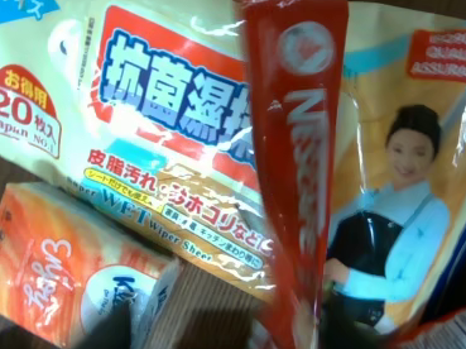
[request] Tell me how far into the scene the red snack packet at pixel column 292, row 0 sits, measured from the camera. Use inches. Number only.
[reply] 4.1
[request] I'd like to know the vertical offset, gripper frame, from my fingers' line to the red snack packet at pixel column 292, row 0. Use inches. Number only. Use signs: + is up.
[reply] 2.5
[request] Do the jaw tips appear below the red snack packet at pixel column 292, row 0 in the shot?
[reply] yep
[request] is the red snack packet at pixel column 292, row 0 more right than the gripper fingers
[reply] yep
